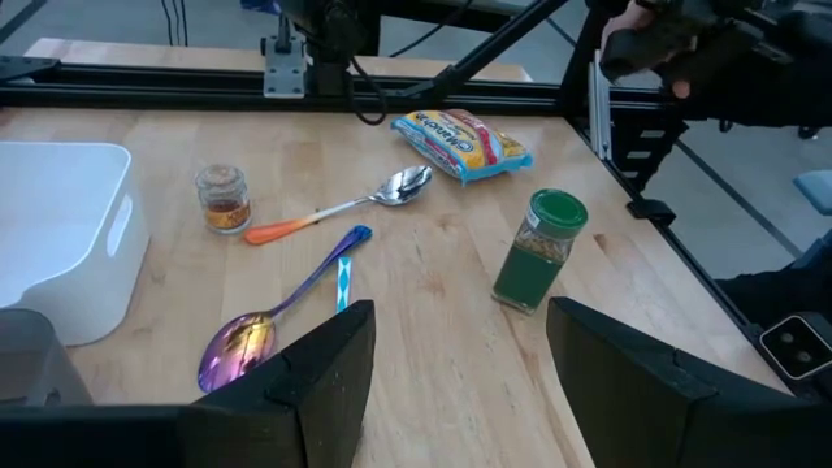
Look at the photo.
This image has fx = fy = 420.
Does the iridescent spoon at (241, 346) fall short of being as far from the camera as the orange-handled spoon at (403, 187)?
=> Yes.
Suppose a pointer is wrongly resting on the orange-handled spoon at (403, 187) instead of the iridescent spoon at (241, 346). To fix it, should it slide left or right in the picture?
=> Left.
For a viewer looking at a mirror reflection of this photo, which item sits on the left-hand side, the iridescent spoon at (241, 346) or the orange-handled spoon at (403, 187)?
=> The orange-handled spoon.
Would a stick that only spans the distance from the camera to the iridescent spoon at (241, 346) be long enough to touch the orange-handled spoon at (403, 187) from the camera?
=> No.
